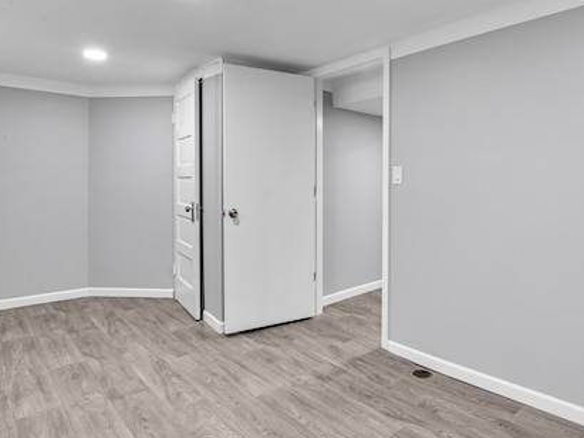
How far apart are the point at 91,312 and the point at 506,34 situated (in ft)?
13.2

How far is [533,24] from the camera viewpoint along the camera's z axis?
204 centimetres

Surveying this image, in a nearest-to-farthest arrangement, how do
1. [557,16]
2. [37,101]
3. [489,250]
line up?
1. [557,16]
2. [489,250]
3. [37,101]

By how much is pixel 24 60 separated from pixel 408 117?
306 centimetres

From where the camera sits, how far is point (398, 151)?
2.80 meters

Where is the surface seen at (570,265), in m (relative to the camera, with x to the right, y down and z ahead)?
(1.41, 0.23, 2.01)

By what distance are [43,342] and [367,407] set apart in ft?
8.27

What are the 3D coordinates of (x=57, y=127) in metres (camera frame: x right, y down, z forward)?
(-2.28, -0.92, 4.28)

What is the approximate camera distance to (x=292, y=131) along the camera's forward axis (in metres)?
3.43

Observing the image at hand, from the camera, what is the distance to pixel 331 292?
411 centimetres

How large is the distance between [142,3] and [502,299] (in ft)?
8.40

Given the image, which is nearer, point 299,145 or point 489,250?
point 489,250

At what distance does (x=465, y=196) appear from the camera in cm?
244

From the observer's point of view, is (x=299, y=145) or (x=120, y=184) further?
(x=120, y=184)

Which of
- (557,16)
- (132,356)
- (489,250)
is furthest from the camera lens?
(132,356)

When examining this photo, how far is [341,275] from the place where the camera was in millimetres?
4191

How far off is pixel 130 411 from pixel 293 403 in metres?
0.86

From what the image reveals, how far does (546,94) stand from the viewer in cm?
203

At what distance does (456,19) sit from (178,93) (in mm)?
2718

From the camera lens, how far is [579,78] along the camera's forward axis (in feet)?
6.23

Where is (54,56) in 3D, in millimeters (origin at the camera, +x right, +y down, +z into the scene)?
(-1807, -1261, 3313)

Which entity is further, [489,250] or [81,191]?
[81,191]

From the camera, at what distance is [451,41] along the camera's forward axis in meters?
2.42
